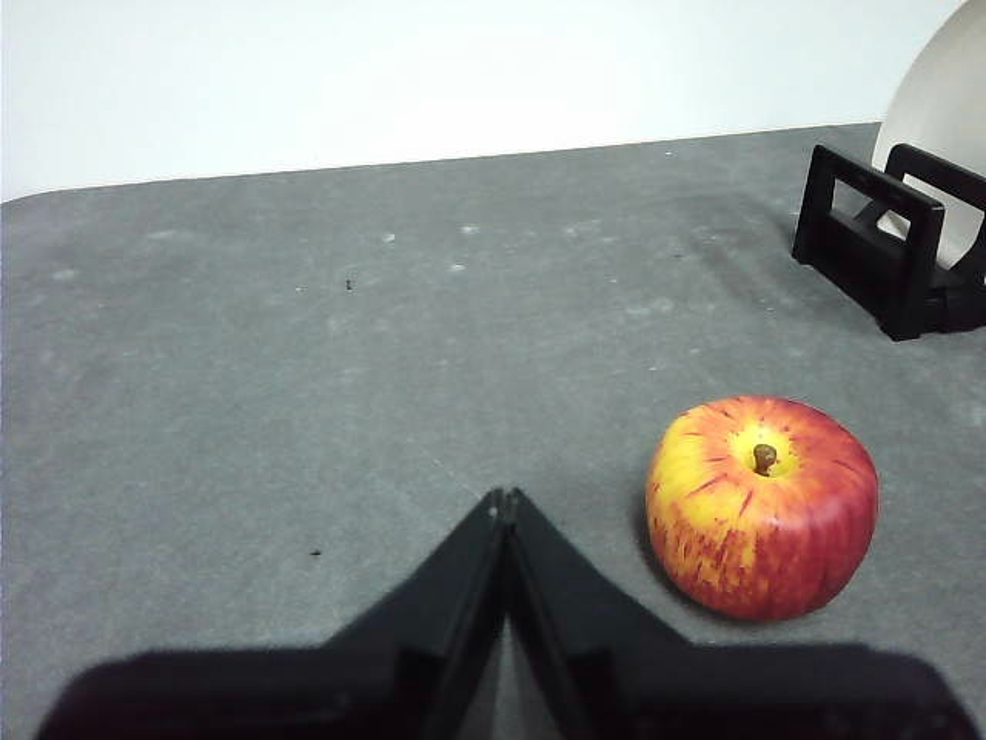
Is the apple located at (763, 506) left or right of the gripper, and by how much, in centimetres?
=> About 8 centimetres to the right, I think.
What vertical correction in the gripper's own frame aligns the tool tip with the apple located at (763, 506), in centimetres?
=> It's 4 centimetres down in the gripper's frame.
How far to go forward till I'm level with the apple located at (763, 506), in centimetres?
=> Something like 8 centimetres.
